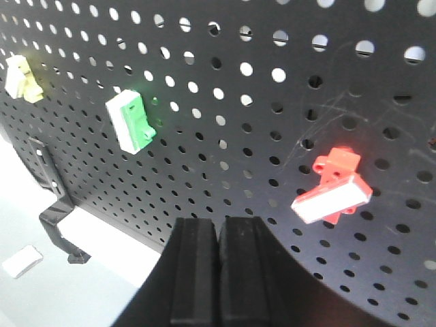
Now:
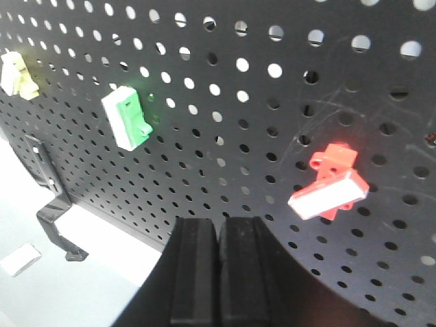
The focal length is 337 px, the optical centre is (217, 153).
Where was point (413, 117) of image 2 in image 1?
[416, 122]
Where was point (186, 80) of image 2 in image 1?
[190, 83]
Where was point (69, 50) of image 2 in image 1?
[74, 53]
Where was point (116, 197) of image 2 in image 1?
[118, 199]
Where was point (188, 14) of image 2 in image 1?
[193, 19]
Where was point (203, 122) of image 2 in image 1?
[206, 125]
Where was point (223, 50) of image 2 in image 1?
[227, 55]
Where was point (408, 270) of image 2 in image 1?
[411, 275]
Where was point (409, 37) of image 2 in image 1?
[413, 42]
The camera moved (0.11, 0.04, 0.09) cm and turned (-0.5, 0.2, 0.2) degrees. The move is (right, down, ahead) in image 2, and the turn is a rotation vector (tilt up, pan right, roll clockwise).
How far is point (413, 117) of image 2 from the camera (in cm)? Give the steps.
Same point in image 1: (416, 122)
Lens distortion: small
Corrected for the turn = (416, 122) rotated by (0.5, -0.2, -0.2) degrees = (414, 118)
Disparity in x = 414 - 413 = 1 px, too small to triangulate
Depth ≈ 13.8 cm
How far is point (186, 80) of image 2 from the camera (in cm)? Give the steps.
Same point in image 1: (190, 83)
Lens distortion: small
Corrected for the turn = (190, 83) rotated by (0.5, -0.2, -0.2) degrees = (189, 80)
Disparity in x = 189 - 186 = 3 px, too small to triangulate
Depth ≈ 18.7 cm
